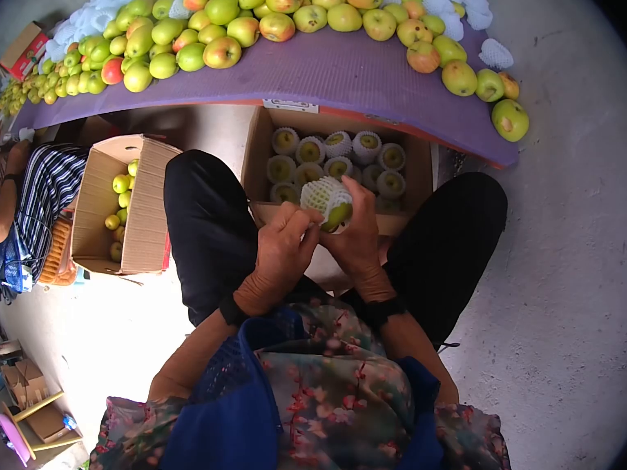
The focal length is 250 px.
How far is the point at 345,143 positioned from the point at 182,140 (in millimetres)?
608

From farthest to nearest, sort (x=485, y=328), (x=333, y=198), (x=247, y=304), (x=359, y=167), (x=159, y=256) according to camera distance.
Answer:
(x=359, y=167) > (x=159, y=256) > (x=485, y=328) > (x=333, y=198) > (x=247, y=304)

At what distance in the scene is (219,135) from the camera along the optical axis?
0.81 metres

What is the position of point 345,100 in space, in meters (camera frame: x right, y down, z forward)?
(0.052, -0.204, 0.342)

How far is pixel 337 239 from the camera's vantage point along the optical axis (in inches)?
13.46

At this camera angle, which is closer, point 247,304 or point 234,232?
point 247,304

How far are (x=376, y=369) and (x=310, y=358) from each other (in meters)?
0.06

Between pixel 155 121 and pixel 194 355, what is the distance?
965 millimetres

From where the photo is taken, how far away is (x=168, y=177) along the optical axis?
37.7cm

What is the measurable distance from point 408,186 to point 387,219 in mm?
111

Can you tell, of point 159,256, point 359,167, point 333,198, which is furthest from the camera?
point 359,167

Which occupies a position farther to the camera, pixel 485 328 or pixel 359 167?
pixel 359 167

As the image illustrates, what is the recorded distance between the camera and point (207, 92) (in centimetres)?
36.0

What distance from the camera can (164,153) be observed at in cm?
61.4

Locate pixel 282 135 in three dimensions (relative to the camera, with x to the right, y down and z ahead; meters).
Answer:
(-0.085, -0.284, 0.673)

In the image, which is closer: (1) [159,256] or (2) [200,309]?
(2) [200,309]

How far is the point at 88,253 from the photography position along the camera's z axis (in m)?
0.63

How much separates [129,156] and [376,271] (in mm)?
872

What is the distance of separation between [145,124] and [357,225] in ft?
3.31

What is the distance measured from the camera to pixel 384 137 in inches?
27.01

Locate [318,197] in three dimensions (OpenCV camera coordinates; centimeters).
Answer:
(0.6, -5.0, 33.8)

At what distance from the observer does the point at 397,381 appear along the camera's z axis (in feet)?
0.67

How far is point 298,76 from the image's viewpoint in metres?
0.35
